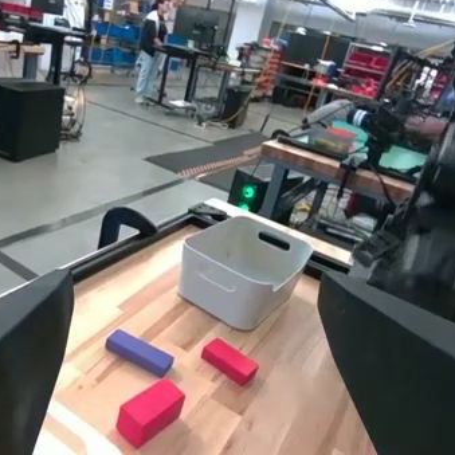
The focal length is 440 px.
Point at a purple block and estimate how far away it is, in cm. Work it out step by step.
Position in the image: (125, 345)
Edges: (109, 337), (169, 368)
Size in the image = sqrt((169 - 109)^2 + (368 - 337)^2) = 68 px
Physical size ≈ 7.6 cm
Depth = focal length * physical size / size in the image = 440 * 7.6 / 68 = 49.2 cm
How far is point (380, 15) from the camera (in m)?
4.592
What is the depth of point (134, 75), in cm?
585.0
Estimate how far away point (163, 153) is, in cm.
437.0
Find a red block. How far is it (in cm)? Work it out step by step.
Position in the image: (149, 414)
Edges: (121, 432), (178, 390)
Size in the image = sqrt((178 - 121)^2 + (432 - 390)^2) = 71 px
Physical size ≈ 6.5 cm
Depth = focal length * physical size / size in the image = 440 * 6.5 / 71 = 40.3 cm
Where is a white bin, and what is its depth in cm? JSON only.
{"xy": [244, 258], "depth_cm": 73.7}
